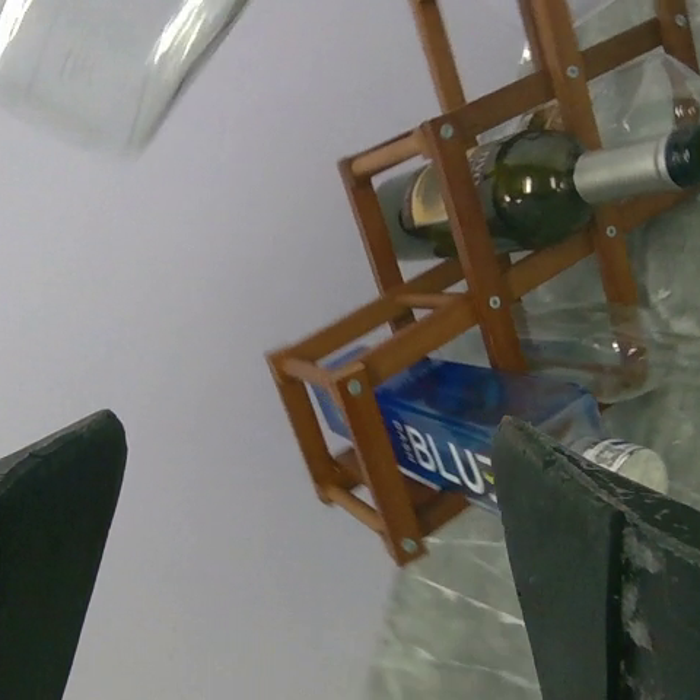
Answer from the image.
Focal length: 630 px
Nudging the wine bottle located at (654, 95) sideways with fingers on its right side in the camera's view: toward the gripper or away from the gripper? toward the gripper
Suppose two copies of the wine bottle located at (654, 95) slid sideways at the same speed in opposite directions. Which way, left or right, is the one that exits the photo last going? left
